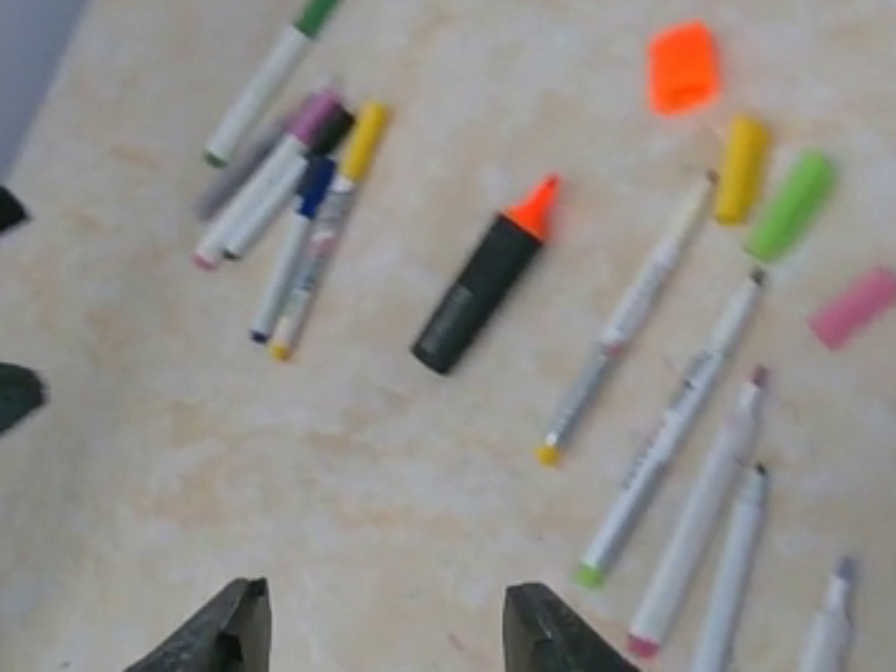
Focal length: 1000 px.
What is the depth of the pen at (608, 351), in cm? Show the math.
Physical size: about 13.2 cm
Endpoints: (542, 462), (714, 175)
Size in the image = sqrt((714 - 542)^2 + (462 - 175)^2) = 335 px
Distance from the camera = focal length * physical size / size in the image = 1000 * 13.2 / 335 = 39.4 cm
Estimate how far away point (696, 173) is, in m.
0.40
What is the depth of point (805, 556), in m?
0.34
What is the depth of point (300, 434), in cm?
49.6
